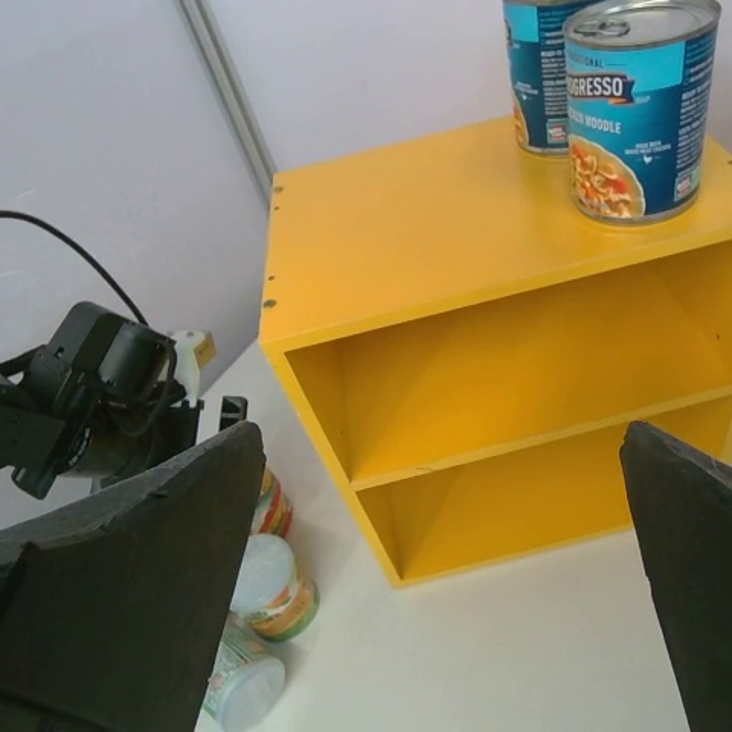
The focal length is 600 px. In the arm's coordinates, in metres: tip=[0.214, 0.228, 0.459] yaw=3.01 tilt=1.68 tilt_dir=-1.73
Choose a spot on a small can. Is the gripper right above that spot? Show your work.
Small can: at (642, 54)
Spot straight below the gripper: below the picture
Offset right in the picture ~ 0.108 m
Offset up in the picture ~ 0.242 m
Picture right, in the arm's axes = (cos(yaw), sin(yaw)) = (cos(3.01), sin(3.01)) = (-0.991, 0.131)
Picture up, in the arm's axes = (-sin(yaw), cos(yaw)) = (-0.131, -0.991)
Move = offset right * picture right + offset up * picture up = 0.108 * (-0.991, 0.131) + 0.242 * (-0.131, -0.991) = (-0.139, -0.226) m
Target = tip + move = (0.214, 0.228) + (-0.139, -0.226) = (0.075, 0.002) m
Length of the move = sqrt((-0.139)**2 + (-0.226)**2) = 0.265 m
Lined up (within 0.02 m)? 0.265 >= 0.02, so no
